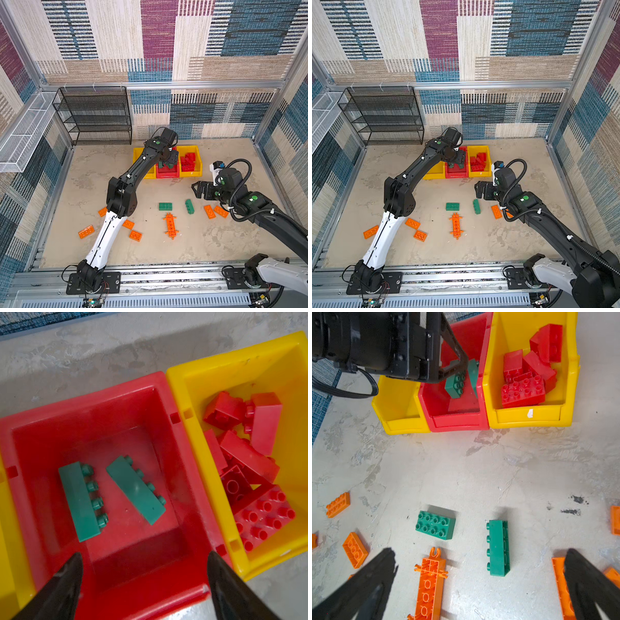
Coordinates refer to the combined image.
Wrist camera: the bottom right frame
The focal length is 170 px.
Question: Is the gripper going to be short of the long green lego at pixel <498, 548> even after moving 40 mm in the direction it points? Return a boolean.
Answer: True

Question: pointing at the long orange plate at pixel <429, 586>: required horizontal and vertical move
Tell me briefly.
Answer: I'd say 72 mm left and 180 mm down.

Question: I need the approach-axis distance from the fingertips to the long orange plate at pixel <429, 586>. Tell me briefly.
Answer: It's 91 mm.

